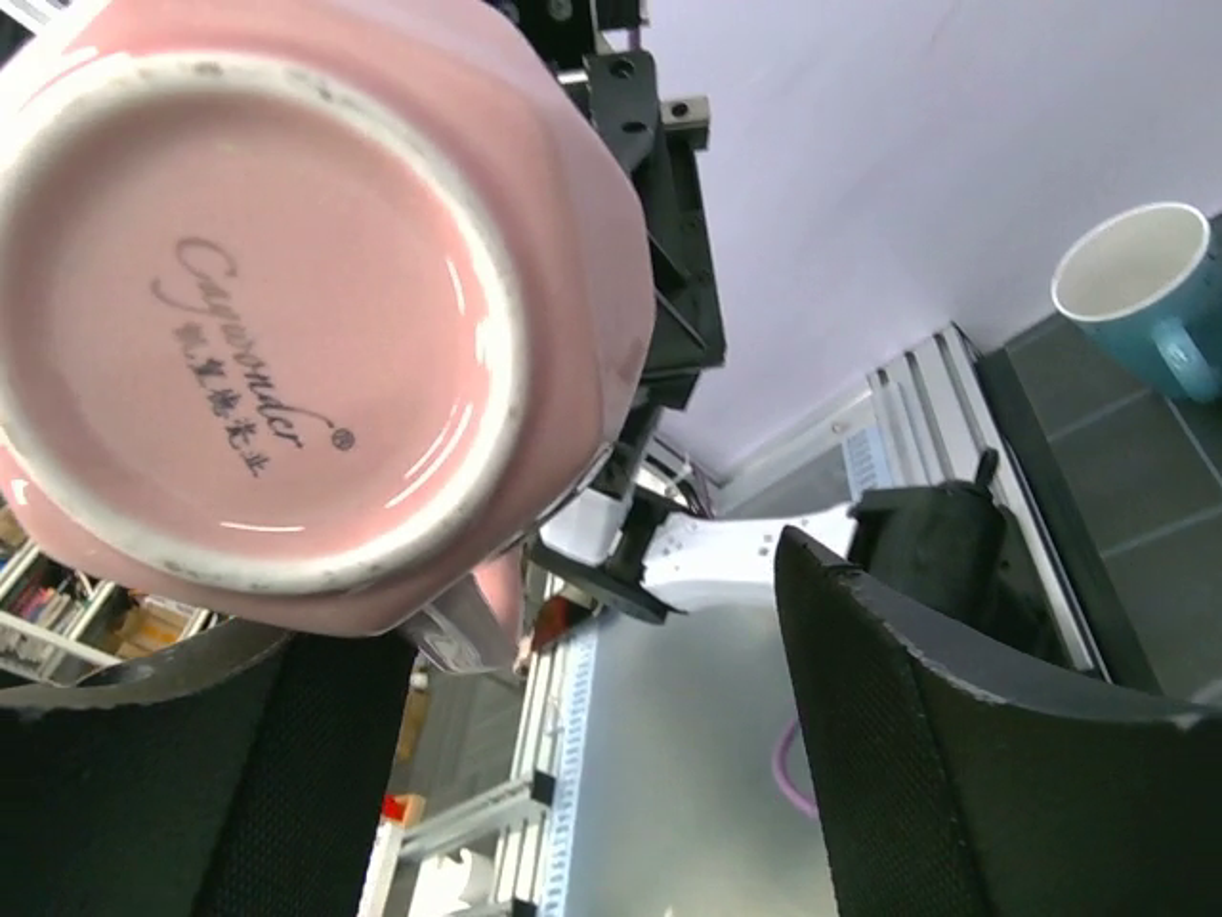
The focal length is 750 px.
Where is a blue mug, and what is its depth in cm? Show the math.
Position in the image: (1138, 281)
Edge pixels: (1137, 209), (1137, 375)
Span in pixels = 375 - 209 = 166 px
Physical span ≈ 9.8 cm
Distance from the camera = focal length * physical span / span in pixels = 750 * 9.8 / 166 = 44.3 cm
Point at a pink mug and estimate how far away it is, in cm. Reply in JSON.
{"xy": [329, 281], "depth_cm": 6.8}
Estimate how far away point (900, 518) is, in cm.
39.9
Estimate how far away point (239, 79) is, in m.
0.06
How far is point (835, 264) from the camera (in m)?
0.64
